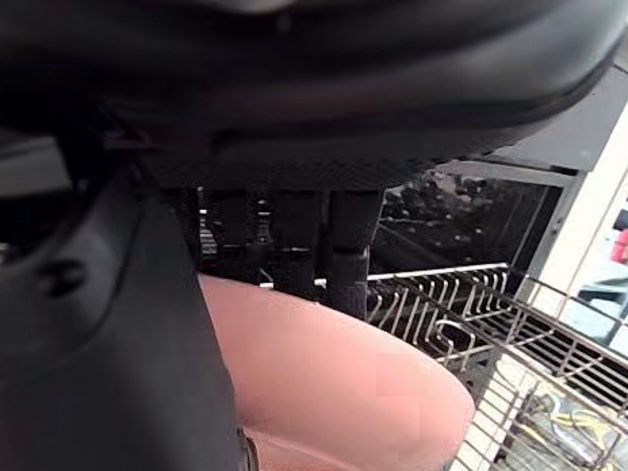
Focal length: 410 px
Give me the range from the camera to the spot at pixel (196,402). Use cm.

6.3 centimetres

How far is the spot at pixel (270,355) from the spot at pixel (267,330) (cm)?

0.6 centimetres

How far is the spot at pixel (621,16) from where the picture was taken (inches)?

2.7 inches

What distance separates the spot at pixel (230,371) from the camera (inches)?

3.9 inches

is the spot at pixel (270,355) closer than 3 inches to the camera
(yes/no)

no

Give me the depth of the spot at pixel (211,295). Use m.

0.106 metres

